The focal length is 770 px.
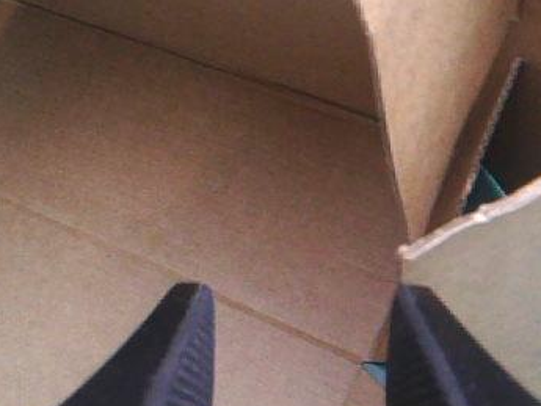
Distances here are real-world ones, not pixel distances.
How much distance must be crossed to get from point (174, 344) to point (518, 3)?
0.175 metres

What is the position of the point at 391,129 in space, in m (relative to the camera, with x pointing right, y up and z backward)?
(0.026, 0.016, -0.163)

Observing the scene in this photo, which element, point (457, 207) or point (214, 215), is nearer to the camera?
point (457, 207)

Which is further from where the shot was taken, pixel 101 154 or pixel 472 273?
pixel 101 154

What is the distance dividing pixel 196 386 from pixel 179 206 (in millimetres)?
231

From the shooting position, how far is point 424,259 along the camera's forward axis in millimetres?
118

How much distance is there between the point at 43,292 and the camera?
13.13 inches

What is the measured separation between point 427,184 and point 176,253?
145 millimetres

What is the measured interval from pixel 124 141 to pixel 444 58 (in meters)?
0.200

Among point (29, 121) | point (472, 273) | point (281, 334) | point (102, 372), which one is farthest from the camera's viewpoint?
point (29, 121)

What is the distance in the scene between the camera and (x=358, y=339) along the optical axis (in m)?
0.299

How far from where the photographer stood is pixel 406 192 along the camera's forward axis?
0.192 m

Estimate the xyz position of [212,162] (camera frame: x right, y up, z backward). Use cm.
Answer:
(-2.5, 1.8, -34.0)

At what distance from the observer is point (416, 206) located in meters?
0.205

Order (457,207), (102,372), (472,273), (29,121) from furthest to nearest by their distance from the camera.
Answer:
1. (29,121)
2. (457,207)
3. (472,273)
4. (102,372)

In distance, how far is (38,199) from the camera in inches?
13.80

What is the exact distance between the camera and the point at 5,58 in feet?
1.263

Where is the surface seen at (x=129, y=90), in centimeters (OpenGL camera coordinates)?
(-6.6, 5.3, -36.3)

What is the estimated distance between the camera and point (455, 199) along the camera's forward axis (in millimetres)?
222

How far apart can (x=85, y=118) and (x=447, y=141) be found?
200 mm

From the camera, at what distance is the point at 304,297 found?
309 millimetres

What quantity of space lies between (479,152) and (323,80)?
0.106 meters

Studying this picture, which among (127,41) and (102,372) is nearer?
(102,372)
